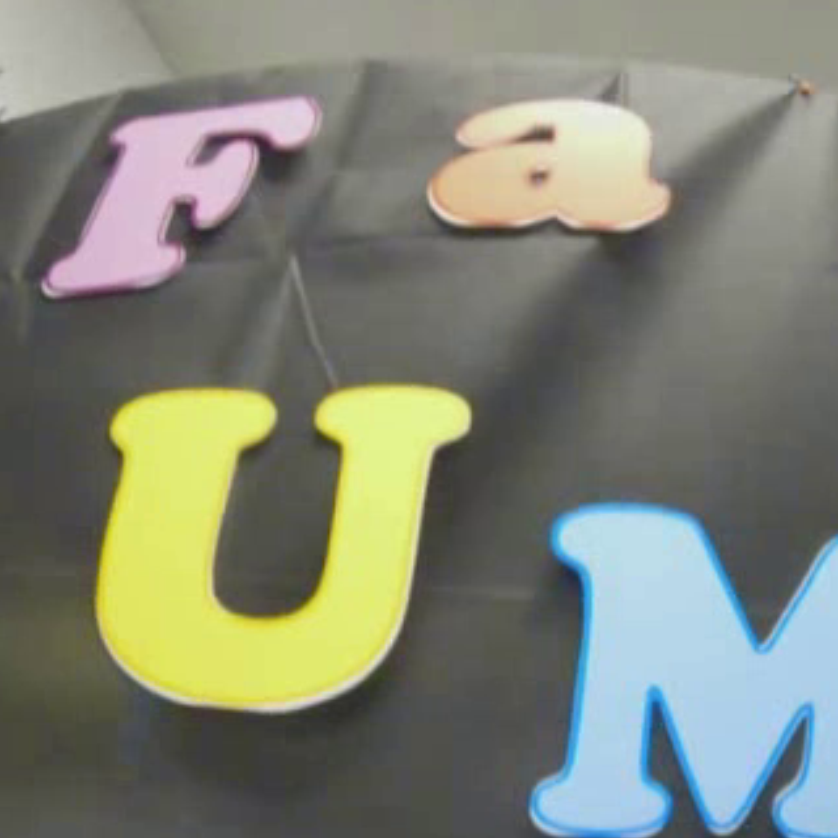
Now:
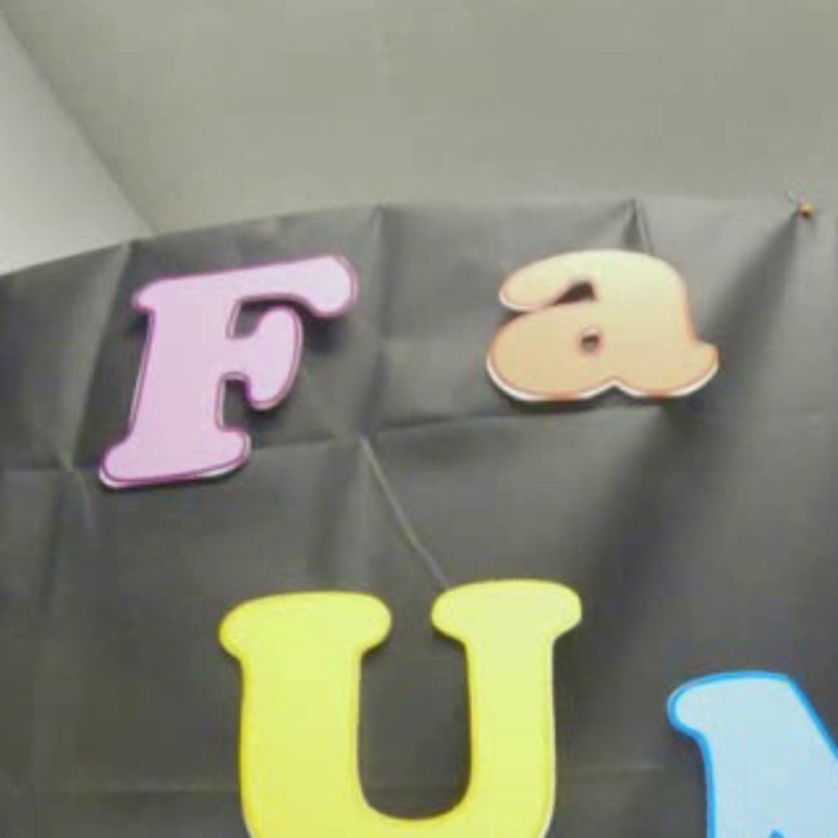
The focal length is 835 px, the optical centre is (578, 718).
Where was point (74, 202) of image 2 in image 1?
[106, 68]
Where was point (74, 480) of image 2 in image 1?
[18, 291]
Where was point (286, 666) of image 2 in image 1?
[165, 457]
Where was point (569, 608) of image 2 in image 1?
[458, 418]
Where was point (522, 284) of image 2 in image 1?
[482, 124]
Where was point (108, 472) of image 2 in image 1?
[49, 283]
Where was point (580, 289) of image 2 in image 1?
[539, 132]
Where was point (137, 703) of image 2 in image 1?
[24, 496]
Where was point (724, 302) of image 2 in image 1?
[692, 154]
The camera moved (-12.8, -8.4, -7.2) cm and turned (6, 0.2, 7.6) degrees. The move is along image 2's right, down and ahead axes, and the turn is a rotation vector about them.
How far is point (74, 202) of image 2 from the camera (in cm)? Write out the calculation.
Match in image 1: (106, 68)
Lens distortion: too large to triangulate
Depth by eye ~ 156.6 cm
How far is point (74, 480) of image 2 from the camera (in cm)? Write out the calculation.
Match in image 1: (18, 291)
Lens distortion: too large to triangulate
Depth by eye ~ 78.1 cm
